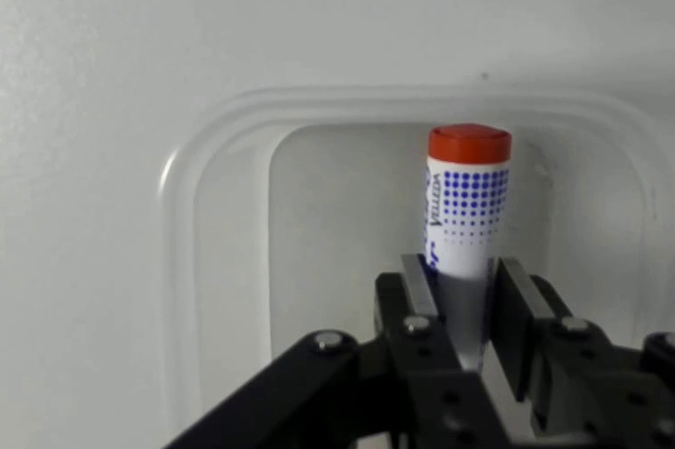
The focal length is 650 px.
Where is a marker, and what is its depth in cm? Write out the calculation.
Pixel: (469, 147)
Opposite edges: (424, 243), (496, 248)
Size in the image = √((496 - 424)² + (248 - 243)²) = 72 px
Real size ≈ 1.8 cm
Distance from the camera = focal length × real size / size in the image = 650 × 1.8 / 72 = 16.2 cm
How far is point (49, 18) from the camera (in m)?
0.184
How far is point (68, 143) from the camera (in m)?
0.193
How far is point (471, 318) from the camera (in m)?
0.166
